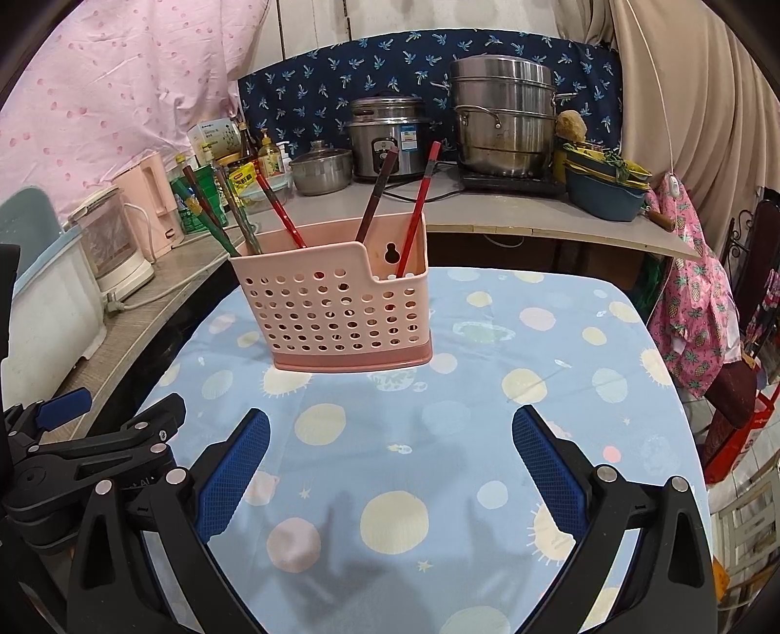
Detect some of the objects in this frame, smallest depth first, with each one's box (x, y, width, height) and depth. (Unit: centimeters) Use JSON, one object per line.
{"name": "green pen", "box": [175, 180, 65, 77], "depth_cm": 19.1}
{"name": "red chopstick", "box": [355, 146, 44, 96], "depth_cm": 20.5}
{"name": "pink plastic basket", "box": [231, 213, 201, 160], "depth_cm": 27.4}
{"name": "metal pot with lid", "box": [450, 55, 123, 122], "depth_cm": 52.0}
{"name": "blue plastic basin", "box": [566, 167, 79, 55], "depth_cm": 52.3}
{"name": "black induction cooker", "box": [458, 165, 108, 33], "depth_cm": 62.7}
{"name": "silver rice cooker", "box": [347, 96, 84, 84], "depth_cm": 67.8}
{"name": "metal pot with lid", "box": [290, 140, 62, 56], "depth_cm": 73.8}

